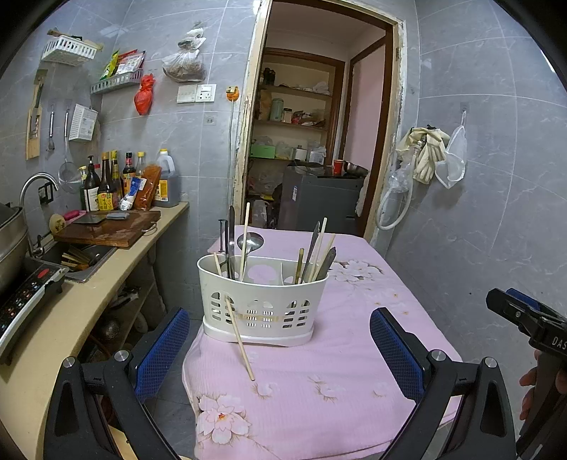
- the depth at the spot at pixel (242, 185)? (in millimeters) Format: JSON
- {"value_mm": 972}
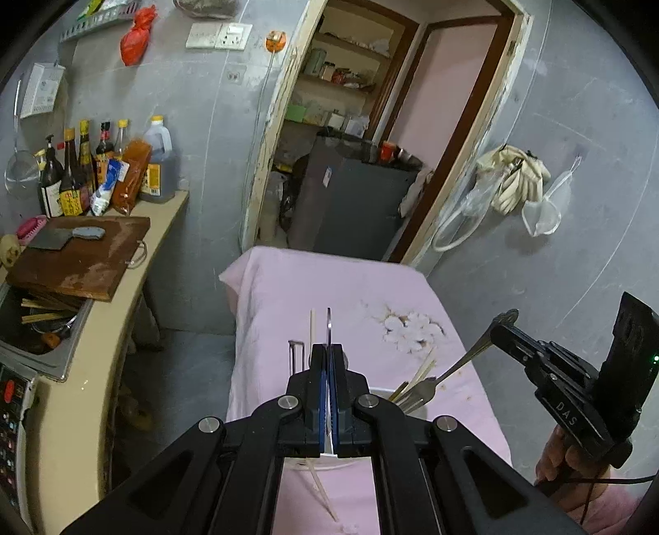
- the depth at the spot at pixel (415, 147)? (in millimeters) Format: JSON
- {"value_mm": 1338}
